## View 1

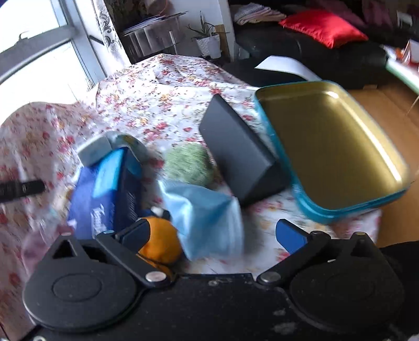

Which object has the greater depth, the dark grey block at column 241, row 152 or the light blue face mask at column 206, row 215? dark grey block
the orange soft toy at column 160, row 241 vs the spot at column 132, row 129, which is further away spot at column 132, row 129
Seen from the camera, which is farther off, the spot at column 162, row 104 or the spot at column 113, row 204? spot at column 162, row 104
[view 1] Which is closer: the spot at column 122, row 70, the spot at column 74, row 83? spot at column 122, row 70
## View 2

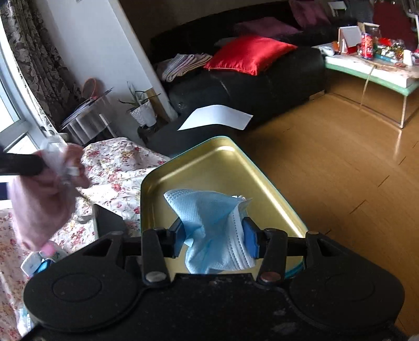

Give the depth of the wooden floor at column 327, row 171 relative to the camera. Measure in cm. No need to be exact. 68
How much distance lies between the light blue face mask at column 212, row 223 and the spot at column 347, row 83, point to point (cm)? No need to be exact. 152
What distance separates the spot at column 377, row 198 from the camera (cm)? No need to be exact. 51
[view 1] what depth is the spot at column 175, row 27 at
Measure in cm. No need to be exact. 71
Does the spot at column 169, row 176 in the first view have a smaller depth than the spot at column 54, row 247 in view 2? yes
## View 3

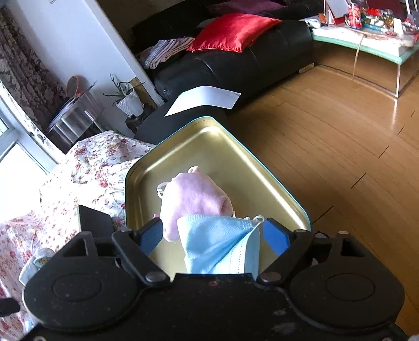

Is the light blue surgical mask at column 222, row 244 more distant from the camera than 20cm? no
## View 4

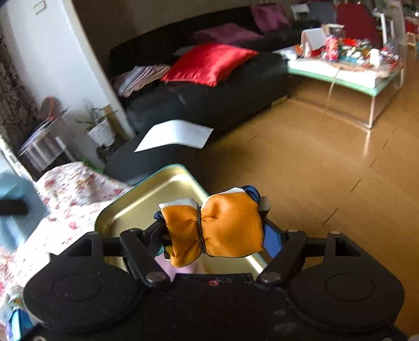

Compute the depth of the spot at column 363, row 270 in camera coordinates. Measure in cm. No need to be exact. 5
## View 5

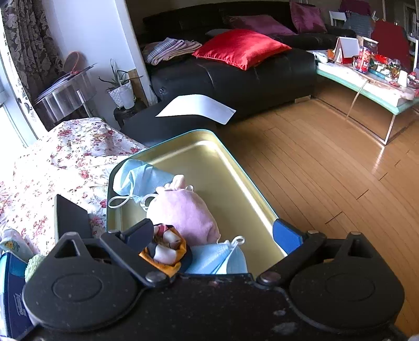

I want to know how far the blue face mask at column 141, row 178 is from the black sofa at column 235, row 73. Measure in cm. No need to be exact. 77
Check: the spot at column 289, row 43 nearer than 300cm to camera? yes
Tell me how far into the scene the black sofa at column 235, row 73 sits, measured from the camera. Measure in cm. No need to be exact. 83
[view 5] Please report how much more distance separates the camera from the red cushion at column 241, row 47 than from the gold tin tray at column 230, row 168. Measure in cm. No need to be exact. 54
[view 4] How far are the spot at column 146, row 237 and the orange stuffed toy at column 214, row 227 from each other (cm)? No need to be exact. 4
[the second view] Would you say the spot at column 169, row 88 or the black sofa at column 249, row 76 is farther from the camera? spot at column 169, row 88
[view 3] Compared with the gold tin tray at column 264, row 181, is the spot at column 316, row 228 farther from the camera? yes
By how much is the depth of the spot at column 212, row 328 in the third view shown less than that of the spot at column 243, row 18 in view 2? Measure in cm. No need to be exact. 170
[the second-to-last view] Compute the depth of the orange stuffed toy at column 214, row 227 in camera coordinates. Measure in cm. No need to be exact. 12
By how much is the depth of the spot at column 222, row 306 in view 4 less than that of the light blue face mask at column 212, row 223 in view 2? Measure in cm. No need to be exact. 9
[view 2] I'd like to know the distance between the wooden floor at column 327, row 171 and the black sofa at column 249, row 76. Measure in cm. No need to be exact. 57
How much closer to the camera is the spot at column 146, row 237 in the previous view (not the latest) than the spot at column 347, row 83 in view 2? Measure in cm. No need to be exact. 97
